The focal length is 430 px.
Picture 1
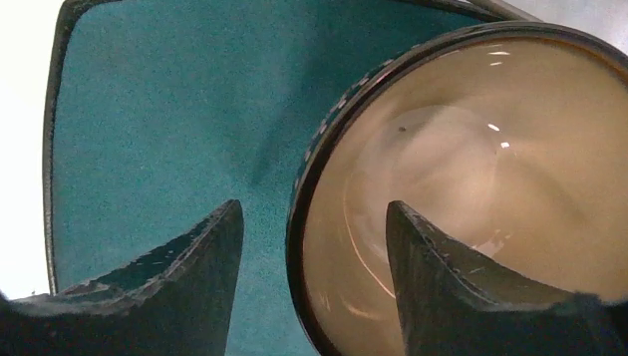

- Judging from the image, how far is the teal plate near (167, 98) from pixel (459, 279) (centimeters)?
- 10.6 cm
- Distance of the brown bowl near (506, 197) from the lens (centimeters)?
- 15.6 cm
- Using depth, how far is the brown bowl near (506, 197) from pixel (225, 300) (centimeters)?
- 10.4 cm
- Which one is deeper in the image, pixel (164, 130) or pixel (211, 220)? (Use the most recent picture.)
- pixel (164, 130)
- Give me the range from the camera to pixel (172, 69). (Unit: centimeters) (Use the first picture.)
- 13.8 cm
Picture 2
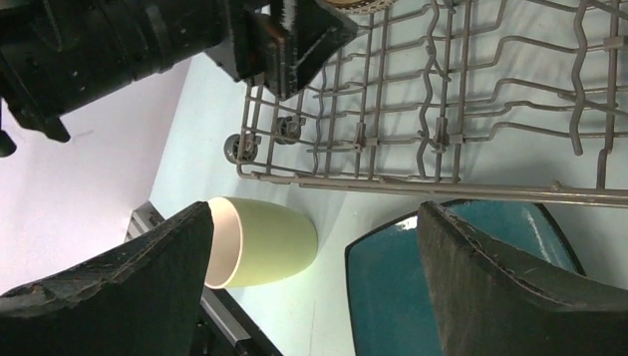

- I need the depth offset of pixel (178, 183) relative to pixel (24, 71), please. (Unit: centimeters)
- 47.7 cm
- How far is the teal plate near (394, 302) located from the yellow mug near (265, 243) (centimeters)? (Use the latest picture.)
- 12.0 cm
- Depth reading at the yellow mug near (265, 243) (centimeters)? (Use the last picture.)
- 38.2 cm
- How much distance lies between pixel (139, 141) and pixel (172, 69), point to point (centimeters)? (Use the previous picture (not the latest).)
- 2.6 cm
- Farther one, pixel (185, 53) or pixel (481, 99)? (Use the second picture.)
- pixel (481, 99)
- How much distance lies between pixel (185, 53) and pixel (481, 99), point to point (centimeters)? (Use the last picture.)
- 22.2 cm
